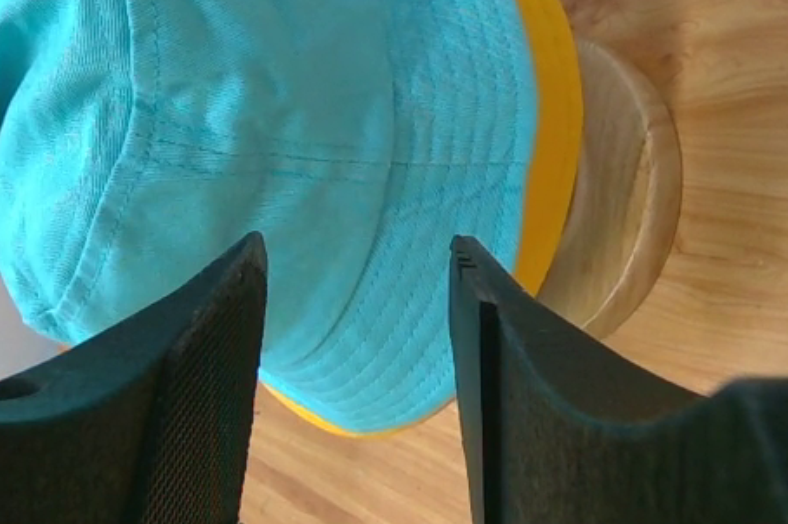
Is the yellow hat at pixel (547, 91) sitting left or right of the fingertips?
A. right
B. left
A

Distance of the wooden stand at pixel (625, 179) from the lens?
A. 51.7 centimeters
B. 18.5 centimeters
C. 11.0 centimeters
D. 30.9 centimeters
D

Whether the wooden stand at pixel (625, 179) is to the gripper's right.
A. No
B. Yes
B

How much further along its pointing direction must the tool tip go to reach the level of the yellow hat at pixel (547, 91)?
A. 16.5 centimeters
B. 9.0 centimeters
B

